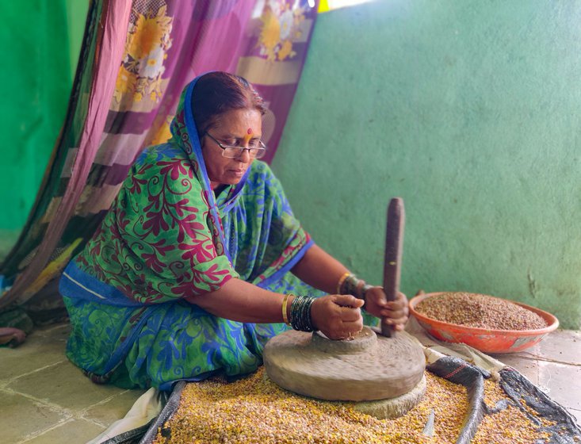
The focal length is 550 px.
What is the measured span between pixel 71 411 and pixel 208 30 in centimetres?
169

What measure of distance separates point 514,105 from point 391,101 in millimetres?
641

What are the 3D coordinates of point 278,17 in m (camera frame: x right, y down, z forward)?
(-0.06, -1.11, 2.98)

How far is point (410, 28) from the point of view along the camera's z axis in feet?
9.77

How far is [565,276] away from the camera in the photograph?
2.89m

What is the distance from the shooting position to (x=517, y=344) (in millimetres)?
2406

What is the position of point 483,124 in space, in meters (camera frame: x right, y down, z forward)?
(1.02, -0.51, 2.91)

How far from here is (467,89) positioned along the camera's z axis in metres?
2.91

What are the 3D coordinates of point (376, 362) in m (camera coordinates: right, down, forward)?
(0.27, 0.44, 1.74)

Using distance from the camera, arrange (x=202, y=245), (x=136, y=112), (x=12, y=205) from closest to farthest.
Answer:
(x=202, y=245) → (x=136, y=112) → (x=12, y=205)

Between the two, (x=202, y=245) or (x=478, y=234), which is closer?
(x=202, y=245)

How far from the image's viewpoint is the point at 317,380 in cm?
162

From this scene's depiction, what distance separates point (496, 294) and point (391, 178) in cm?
85

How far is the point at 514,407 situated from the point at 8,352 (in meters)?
2.01

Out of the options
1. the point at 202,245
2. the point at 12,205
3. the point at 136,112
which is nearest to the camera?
the point at 202,245

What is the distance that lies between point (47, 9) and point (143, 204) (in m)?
1.47

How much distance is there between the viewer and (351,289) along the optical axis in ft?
7.16

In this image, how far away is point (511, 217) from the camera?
9.59 ft

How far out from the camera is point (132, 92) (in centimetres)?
233

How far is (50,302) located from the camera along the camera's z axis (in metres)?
2.73

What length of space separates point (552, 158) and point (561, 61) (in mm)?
485

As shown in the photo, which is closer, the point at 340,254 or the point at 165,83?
the point at 165,83
